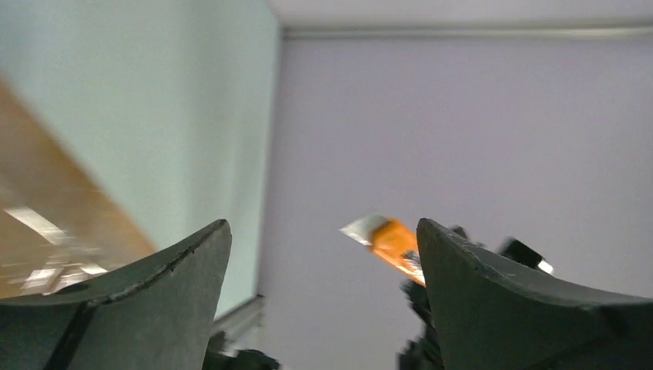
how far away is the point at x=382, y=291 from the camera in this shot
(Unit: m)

~0.836m.

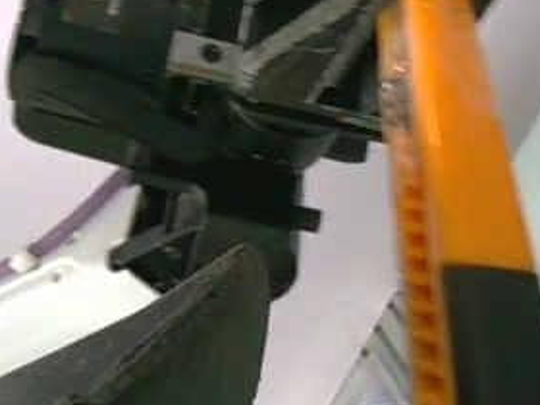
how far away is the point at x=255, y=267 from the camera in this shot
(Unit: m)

~0.143m.

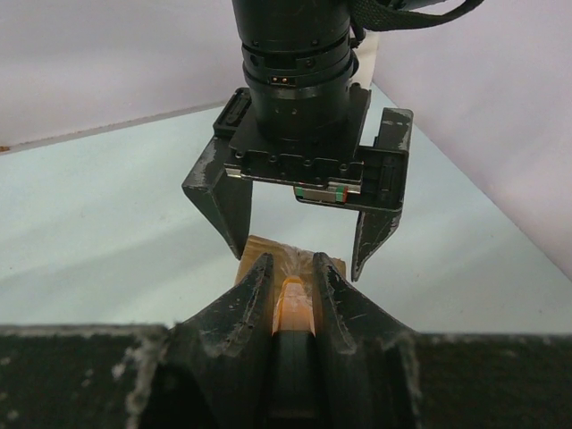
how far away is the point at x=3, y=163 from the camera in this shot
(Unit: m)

~0.490m.

